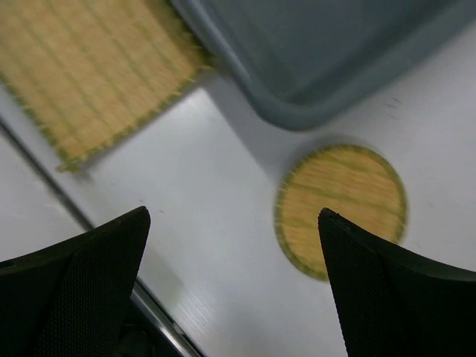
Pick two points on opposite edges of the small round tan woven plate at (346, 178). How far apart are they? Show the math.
Actual span ≈ 17.6 cm
Opposite edges: (277, 237), (398, 175)
Apparent span = √((398 - 277)² + (237 - 175)²) = 136 px
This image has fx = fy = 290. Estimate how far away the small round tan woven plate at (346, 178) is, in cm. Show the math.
Distance from the camera = focal length × actual span / apparent span = 290 × 17.6 / 136 = 37.5 cm
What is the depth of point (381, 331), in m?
0.080
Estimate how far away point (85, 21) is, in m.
0.342
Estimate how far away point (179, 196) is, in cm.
36.7
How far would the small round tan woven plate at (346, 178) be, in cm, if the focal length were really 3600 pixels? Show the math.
Distance from the camera = focal length × actual span / apparent span = 3600 × 17.6 / 136 = 465.9 cm
